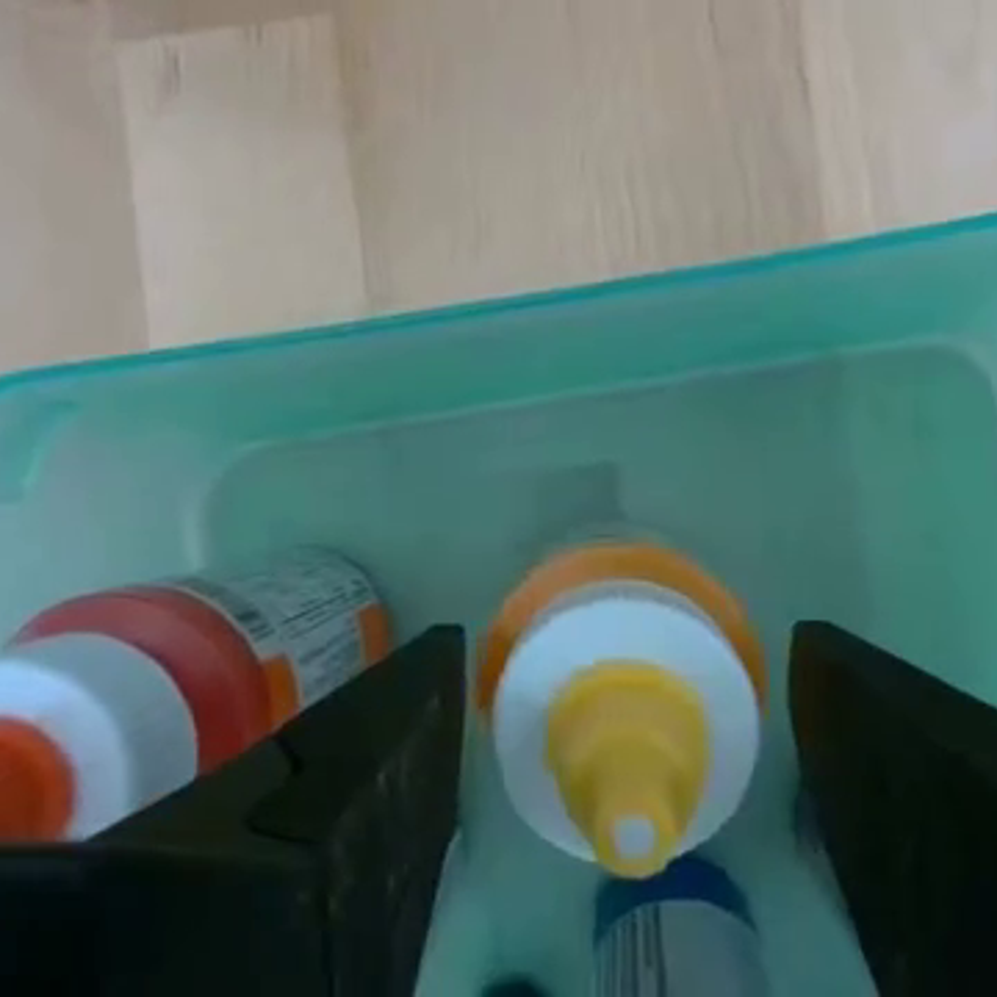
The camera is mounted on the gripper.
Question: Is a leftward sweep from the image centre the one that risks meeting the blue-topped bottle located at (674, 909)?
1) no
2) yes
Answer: 1) no

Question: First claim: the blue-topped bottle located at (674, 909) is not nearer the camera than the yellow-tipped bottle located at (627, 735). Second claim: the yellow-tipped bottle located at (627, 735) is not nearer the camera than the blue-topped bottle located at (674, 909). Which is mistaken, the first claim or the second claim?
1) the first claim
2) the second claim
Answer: 2) the second claim

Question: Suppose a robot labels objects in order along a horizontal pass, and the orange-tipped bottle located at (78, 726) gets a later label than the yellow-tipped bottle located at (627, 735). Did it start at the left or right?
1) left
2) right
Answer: 2) right

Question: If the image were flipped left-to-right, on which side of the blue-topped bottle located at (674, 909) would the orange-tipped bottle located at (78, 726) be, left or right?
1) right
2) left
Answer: 1) right

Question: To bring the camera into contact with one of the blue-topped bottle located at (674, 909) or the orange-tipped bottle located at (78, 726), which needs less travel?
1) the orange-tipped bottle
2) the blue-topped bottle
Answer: 1) the orange-tipped bottle

